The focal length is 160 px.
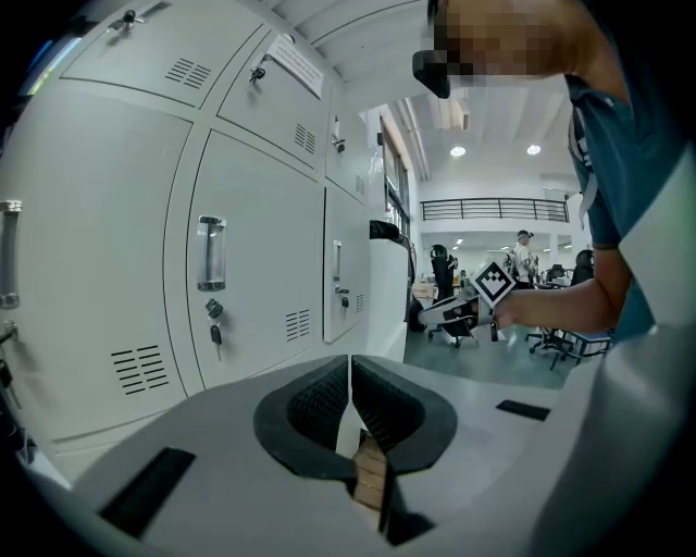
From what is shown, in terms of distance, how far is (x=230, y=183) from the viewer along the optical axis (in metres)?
0.21

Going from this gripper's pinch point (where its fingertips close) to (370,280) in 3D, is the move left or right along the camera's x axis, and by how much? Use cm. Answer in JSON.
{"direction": "right", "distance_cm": 8.9}

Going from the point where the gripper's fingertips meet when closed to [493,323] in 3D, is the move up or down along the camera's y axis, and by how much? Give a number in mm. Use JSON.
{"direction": "down", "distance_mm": 35}

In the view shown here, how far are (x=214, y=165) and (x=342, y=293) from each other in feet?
1.30

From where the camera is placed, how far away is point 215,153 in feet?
0.58

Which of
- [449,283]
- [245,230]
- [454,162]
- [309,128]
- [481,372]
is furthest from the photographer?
[454,162]

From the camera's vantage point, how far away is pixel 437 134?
3892 mm

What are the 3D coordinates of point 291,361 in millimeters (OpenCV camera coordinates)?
(-128, 194, 338)

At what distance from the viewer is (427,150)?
478.8 cm

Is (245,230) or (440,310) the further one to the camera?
(440,310)

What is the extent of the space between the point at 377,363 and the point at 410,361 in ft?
6.08

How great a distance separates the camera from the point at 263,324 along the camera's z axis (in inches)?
10.99

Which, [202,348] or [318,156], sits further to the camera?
[318,156]

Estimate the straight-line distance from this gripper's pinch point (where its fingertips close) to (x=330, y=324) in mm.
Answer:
344

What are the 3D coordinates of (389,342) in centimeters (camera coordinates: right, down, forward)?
(22.3, 35.3, 83.2)

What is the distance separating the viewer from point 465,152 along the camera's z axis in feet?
15.31

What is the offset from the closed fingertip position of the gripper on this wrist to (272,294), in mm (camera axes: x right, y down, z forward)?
(-153, -19, 186)

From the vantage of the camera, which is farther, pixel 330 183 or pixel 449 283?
pixel 449 283

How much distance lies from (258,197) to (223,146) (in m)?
0.11

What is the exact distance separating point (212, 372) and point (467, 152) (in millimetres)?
8238

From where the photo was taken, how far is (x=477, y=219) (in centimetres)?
505.6

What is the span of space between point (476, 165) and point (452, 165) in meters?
0.94

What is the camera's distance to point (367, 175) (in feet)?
2.15

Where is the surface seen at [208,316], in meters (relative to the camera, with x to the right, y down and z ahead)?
(-0.205, 0.058, 0.194)

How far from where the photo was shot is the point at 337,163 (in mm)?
462

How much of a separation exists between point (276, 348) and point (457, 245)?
690.5 cm

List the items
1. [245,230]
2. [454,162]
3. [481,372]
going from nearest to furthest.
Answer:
1. [245,230]
2. [481,372]
3. [454,162]
